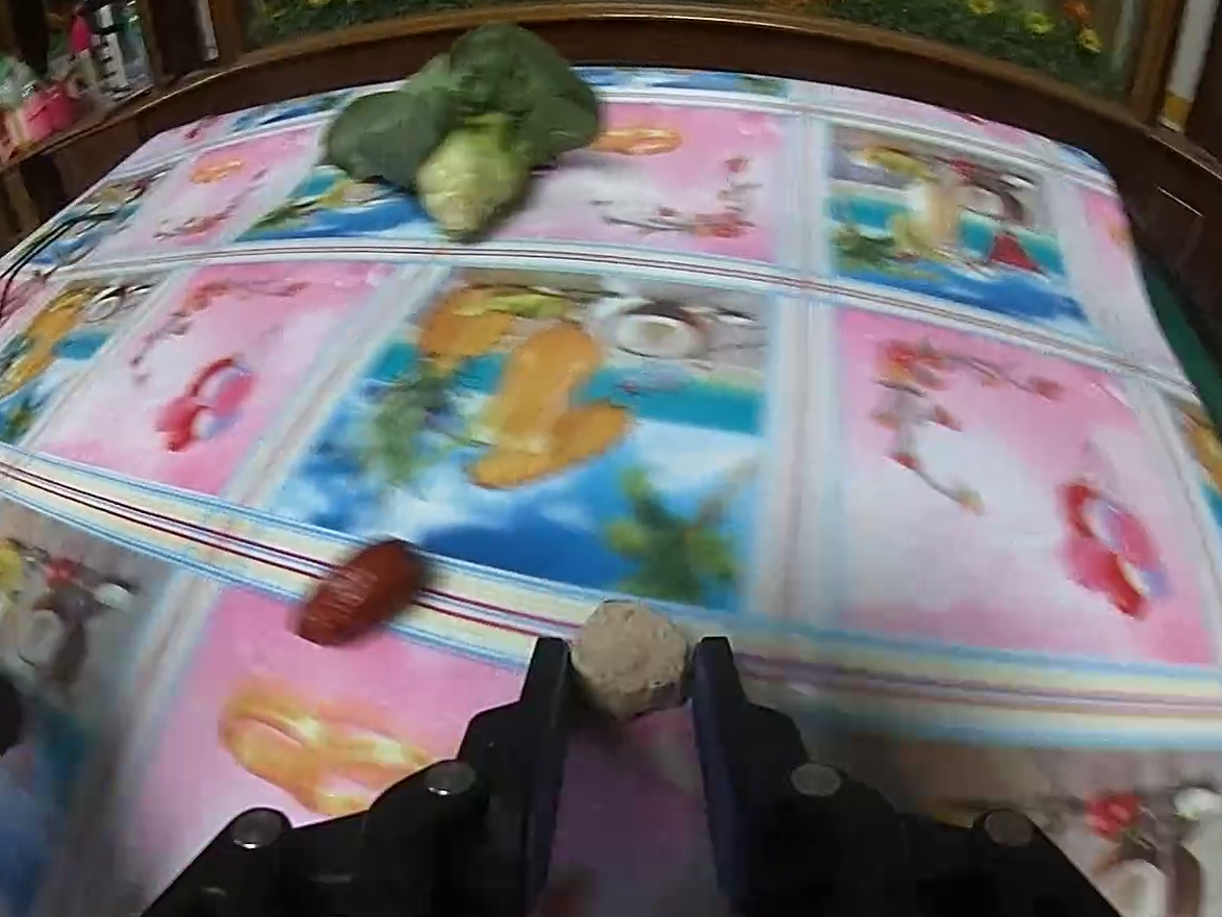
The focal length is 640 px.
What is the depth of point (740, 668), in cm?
12.7
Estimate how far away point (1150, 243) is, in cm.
27.1
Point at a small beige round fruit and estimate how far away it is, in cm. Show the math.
Location: (631, 652)
Endpoints: (621, 718), (635, 604)
Apparent span = √((635 − 621)² + (718 − 604)²) = 115 px
Physical span ≈ 2.2 cm
Depth = focal length × physical span / apparent span = 640 × 2.2 / 115 = 12.2 cm
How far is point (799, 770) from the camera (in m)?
0.07
